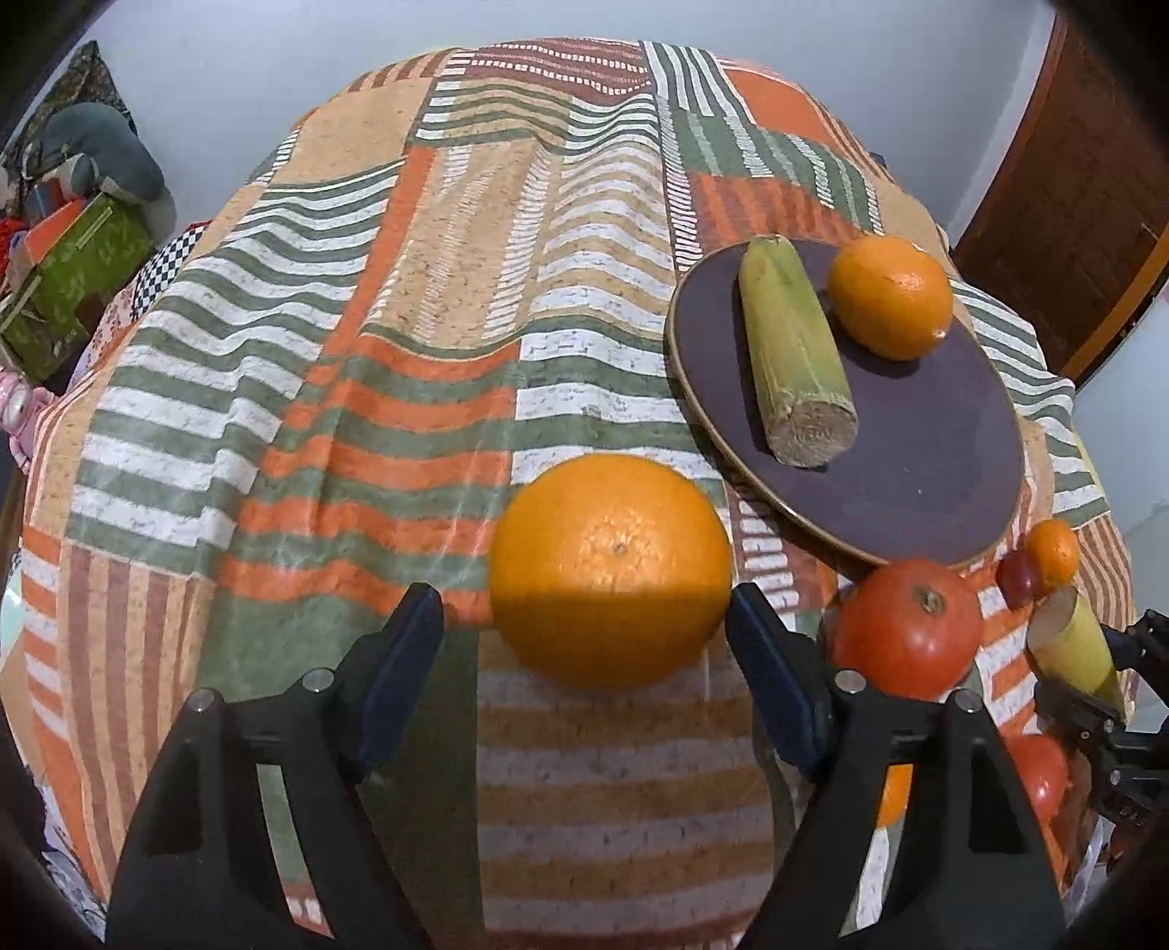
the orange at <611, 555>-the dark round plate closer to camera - the orange
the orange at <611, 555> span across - 61 millimeters
